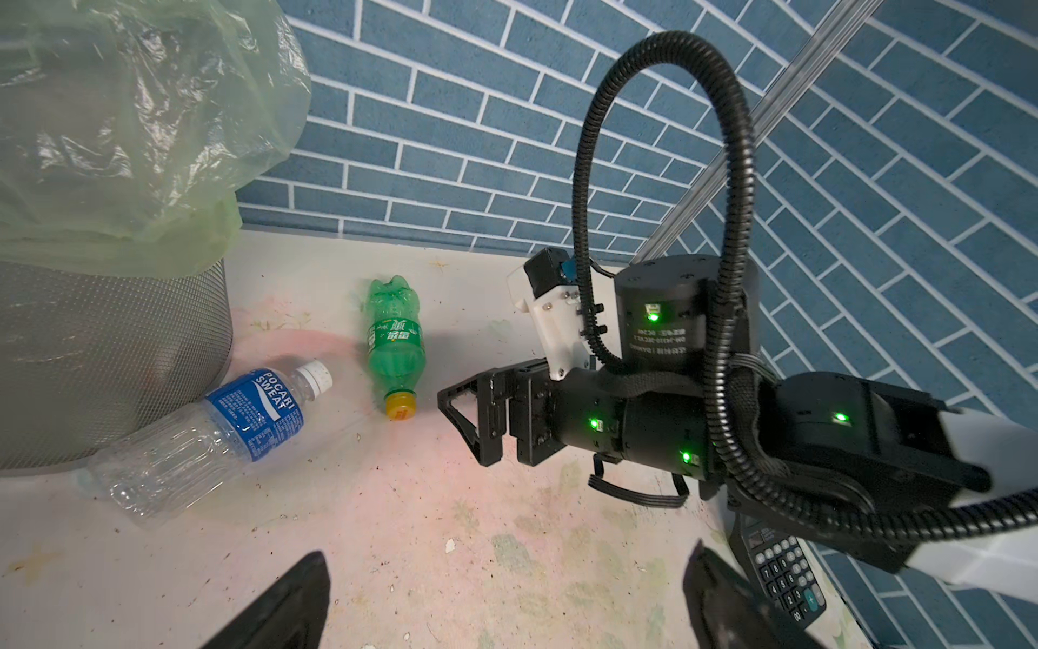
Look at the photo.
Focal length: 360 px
**Question:** In a depth map from this camera where larger values mean farther, would the green bottle located at (394, 345) have a smaller value than the Pocari Sweat bottle located at (178, 458)?
**Answer:** no

**Question:** For a time-of-flight sensor at the lens, would the green bottle located at (394, 345) or the Pocari Sweat bottle located at (178, 458) return its echo later? Answer the Pocari Sweat bottle located at (178, 458) or the green bottle located at (394, 345).
**Answer:** the green bottle

**Question:** Which object has less sideways clearance from the picture's right border, the Pocari Sweat bottle located at (178, 458) or the green bottle located at (394, 345)?
**Answer:** the green bottle

**Question:** If I tell a helper to swap the green bottle located at (394, 345) with the Pocari Sweat bottle located at (178, 458), in which direction would they carry the Pocari Sweat bottle located at (178, 458) across the image, left or right?
**Answer:** right

